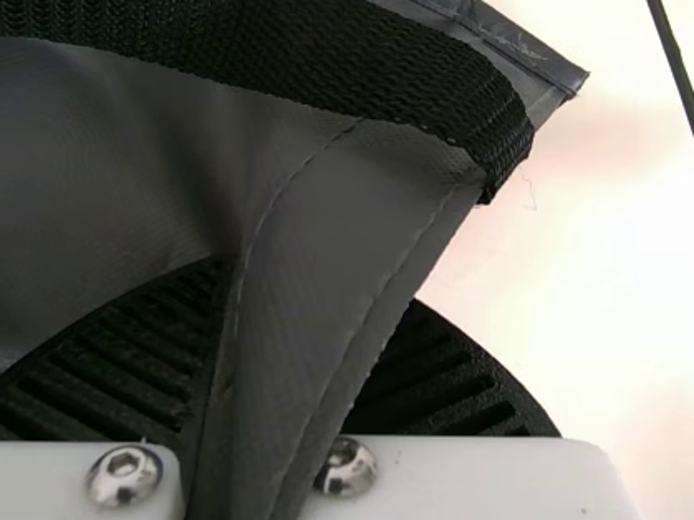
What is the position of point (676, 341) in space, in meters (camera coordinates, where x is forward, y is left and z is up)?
(0.477, -0.236, -0.058)

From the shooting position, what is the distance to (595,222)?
1.504ft

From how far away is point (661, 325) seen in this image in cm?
47.3

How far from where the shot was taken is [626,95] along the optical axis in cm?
49.3

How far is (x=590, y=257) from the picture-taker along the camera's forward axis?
1.481 feet

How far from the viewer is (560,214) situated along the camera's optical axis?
0.446 metres

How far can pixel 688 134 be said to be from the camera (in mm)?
518

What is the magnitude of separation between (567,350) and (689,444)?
12.5cm

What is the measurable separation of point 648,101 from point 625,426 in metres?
0.245

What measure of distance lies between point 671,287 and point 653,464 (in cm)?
12.6

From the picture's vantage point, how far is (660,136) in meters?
0.503

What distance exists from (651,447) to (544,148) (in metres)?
0.215

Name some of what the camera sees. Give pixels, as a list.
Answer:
- bag [333, 259]

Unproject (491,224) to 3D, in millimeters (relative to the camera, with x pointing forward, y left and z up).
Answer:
(418, -92, 23)

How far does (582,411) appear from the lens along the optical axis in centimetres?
42.9
